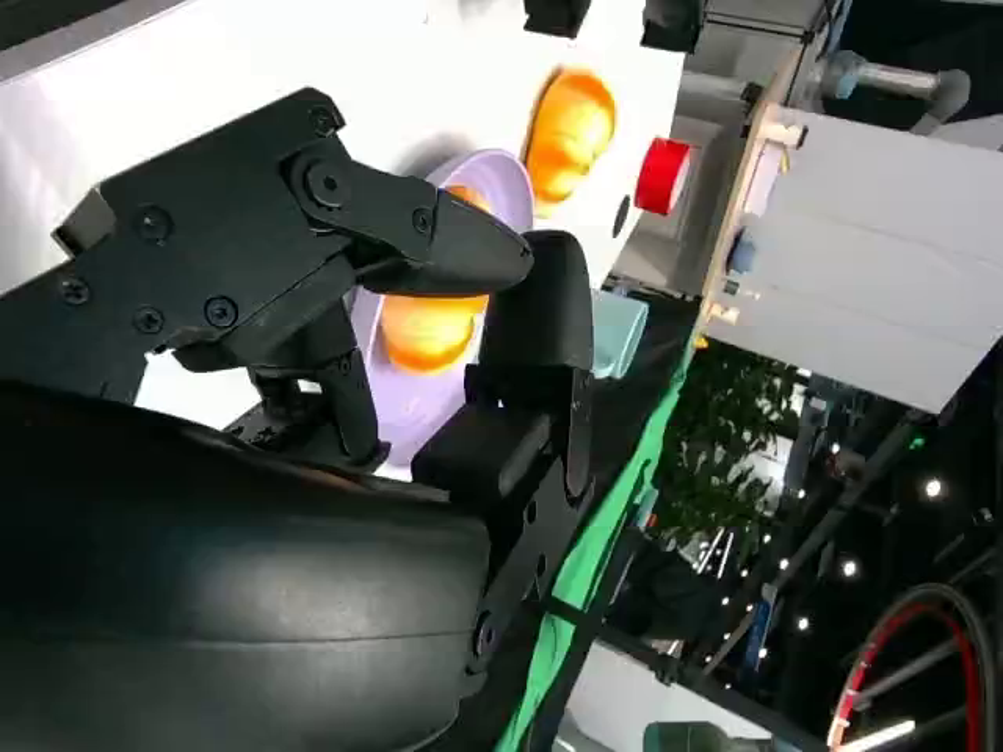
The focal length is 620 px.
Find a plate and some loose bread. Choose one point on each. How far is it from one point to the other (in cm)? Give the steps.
Plate: at (486, 176), depth ≈ 36.1 cm
Loose bread: at (566, 121), depth ≈ 41.9 cm
Offset in the image plane ≈ 7.8 cm
Depth offset = 41.9 − 36.1 = 5.8 cm
Straight-line distance = √(offset in the image plane² + depth offset²) = √(7.8² + 5.8²) = 9.7 cm
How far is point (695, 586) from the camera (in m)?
3.288
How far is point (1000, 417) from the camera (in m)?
3.848
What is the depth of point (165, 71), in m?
0.172
